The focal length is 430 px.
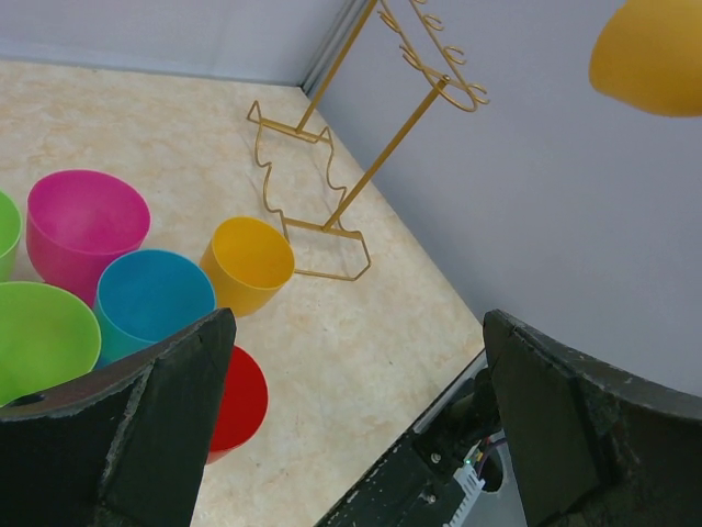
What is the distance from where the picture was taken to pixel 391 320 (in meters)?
0.713

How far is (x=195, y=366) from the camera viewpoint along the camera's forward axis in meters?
0.115

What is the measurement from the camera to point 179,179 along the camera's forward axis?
2.032 ft

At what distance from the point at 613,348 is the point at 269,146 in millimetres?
735

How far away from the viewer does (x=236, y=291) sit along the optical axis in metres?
0.380

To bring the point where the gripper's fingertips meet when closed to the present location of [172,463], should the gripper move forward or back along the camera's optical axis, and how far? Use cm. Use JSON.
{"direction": "back", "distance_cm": 4.8}

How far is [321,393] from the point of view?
1.820 feet

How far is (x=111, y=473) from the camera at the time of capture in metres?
0.077

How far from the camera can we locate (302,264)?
668 millimetres

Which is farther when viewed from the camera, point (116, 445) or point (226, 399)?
point (226, 399)

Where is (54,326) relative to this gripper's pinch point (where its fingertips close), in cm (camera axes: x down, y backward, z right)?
(2.5, -15.3, -21.7)

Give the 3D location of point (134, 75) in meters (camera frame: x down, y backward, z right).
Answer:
(-0.308, -0.691, -0.362)

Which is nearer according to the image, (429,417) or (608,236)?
(429,417)

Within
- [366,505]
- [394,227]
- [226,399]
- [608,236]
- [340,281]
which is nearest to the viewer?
[226,399]

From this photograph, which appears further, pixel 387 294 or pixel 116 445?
pixel 387 294

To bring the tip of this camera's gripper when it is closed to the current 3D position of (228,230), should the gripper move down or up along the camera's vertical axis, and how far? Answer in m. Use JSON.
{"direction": "up", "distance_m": 0.052}

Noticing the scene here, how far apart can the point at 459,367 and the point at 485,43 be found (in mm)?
591

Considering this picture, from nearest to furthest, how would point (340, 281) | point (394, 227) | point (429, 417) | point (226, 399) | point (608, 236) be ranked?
point (226, 399) < point (429, 417) < point (340, 281) < point (608, 236) < point (394, 227)

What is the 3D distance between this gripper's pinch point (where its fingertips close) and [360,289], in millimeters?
563

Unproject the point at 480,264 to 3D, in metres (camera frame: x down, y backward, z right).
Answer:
(0.000, -0.895, 0.260)

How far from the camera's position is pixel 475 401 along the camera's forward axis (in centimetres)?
58.2

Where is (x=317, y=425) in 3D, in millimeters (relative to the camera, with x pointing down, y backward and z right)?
(198, -524, -48)

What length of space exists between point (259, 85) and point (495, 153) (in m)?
0.504

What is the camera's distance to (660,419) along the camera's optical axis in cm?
6.1

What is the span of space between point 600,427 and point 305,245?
63.6 centimetres

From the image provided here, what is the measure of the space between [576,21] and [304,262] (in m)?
0.594

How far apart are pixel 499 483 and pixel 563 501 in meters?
0.639
